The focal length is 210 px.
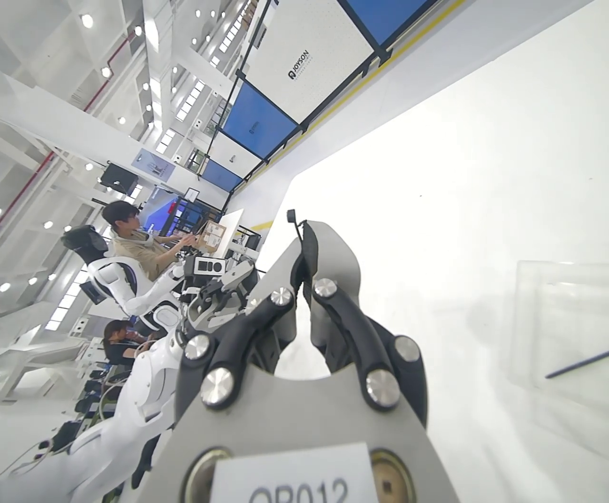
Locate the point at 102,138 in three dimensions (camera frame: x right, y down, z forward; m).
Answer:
(-3.411, -1.509, 3.309)

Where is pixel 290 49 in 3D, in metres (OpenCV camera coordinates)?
(-0.315, -1.951, 2.228)

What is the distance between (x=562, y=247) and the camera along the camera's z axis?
191mm

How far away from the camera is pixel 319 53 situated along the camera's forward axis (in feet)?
7.26

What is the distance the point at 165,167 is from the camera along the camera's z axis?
153.79 inches

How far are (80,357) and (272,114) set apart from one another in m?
5.23

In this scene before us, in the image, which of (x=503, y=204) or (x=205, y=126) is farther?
(x=205, y=126)

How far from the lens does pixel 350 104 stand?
7.673 ft

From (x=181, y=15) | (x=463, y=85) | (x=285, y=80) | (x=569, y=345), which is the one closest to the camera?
(x=569, y=345)

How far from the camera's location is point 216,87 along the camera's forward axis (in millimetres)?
4775

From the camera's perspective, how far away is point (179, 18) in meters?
4.13

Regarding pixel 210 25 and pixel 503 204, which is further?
pixel 210 25

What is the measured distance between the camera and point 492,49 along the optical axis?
1.21 metres

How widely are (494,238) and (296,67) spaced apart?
2.88 meters

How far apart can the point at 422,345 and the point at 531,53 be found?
414 millimetres

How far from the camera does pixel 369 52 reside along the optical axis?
2120 mm

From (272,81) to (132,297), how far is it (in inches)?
103.11

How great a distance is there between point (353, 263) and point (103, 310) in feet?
20.29

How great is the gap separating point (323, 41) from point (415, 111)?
7.820 feet

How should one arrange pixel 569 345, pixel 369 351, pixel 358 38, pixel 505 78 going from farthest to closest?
pixel 358 38 > pixel 505 78 > pixel 569 345 > pixel 369 351

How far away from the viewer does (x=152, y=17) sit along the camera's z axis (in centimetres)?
360.2

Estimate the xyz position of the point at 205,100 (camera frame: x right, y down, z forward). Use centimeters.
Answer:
(-272.4, -319.9, 503.1)

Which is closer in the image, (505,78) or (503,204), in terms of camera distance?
(503,204)
